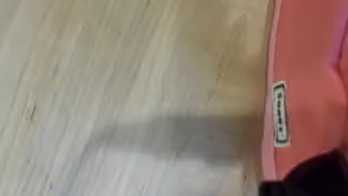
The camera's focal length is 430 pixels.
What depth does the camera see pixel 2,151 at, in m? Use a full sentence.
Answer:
Seen from the camera, pixel 2,151 lies at a depth of 0.303 meters.
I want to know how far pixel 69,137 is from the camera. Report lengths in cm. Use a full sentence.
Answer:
Pixel 69,137 lies at roughly 29.8 centimeters from the camera.
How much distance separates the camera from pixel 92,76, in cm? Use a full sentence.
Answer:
Pixel 92,76 is at a depth of 30.3 centimeters.
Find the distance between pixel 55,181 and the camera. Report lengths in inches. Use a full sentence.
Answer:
Pixel 55,181 lies at roughly 11.6 inches from the camera.
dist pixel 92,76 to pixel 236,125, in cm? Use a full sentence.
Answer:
The distance of pixel 92,76 from pixel 236,125 is about 10.0 centimeters.
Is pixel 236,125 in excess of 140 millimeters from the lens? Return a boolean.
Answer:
True
